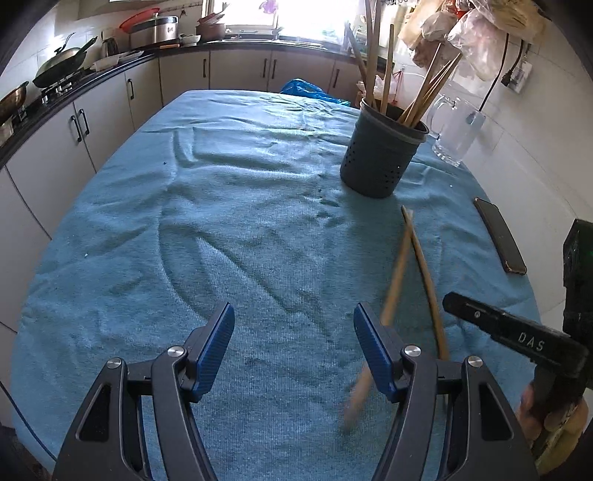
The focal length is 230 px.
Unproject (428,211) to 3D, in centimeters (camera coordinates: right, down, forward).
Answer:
(18.4, -4.9, 27.1)

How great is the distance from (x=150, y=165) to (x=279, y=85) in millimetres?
1238

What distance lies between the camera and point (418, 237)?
237 mm

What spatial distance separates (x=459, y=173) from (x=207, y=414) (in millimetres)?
564

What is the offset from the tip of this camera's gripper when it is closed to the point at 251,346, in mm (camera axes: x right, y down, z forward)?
(-29, 33, 13)

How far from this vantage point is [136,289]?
14.7cm

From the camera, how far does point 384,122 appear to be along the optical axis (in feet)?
0.608

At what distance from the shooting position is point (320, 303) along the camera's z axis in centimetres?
17.1

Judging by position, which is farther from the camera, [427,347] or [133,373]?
[427,347]

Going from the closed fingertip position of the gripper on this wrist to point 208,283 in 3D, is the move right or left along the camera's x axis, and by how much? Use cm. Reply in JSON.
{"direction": "left", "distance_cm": 6.5}

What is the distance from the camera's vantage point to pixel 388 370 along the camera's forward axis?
69 millimetres

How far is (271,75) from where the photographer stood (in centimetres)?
105.7

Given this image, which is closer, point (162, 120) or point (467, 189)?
point (162, 120)

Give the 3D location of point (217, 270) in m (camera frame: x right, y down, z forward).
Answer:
(-0.061, 0.019, 0.172)

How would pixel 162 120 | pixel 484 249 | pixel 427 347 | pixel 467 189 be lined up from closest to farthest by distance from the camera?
pixel 427 347 < pixel 484 249 < pixel 162 120 < pixel 467 189

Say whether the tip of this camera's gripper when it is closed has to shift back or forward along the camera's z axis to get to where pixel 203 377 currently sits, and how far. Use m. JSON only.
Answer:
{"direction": "back", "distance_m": 0.062}

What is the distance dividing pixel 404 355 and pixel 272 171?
23.5cm

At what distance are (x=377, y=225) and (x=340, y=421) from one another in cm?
19.1

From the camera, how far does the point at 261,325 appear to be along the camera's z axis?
15.4cm

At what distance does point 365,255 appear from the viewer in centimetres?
20.7

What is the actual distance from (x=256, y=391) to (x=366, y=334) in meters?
0.084

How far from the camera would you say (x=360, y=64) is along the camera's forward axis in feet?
0.591

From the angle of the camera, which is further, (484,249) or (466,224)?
(466,224)

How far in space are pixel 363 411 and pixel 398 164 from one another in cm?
23.6

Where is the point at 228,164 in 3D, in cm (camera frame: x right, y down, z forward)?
(-7.9, -9.7, 25.1)

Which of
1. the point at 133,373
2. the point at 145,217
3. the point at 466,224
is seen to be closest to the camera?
the point at 133,373

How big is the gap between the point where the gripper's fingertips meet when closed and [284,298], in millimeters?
40
